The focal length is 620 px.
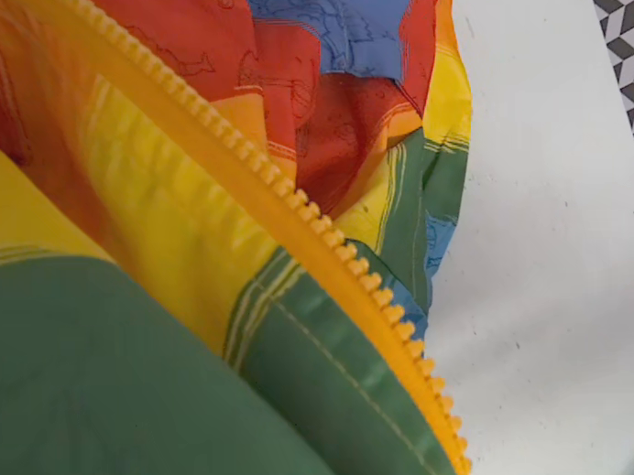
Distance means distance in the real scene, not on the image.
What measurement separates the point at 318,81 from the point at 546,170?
0.246 m

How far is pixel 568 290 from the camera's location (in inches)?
18.10

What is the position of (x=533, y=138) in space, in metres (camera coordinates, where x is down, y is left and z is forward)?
(-0.075, -0.182, 0.486)

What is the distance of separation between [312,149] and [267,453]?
239 mm

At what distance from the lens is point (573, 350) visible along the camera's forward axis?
44.4 centimetres

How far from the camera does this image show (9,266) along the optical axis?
0.324 ft

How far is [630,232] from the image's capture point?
0.539 meters

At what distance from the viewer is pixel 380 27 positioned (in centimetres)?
32.5

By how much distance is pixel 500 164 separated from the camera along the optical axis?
0.455m

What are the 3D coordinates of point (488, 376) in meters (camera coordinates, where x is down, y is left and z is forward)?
(0.087, -0.116, 0.389)

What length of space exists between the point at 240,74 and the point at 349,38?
0.220 feet

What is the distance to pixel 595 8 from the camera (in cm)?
63.2

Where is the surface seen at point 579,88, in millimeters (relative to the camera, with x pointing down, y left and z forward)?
(-131, -249, 548)

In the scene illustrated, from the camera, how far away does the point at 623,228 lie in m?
0.533

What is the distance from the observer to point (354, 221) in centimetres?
27.6

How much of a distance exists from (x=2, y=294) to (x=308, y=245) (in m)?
0.042

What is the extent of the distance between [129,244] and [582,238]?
45.6cm

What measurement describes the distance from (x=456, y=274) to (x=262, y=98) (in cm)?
18.4
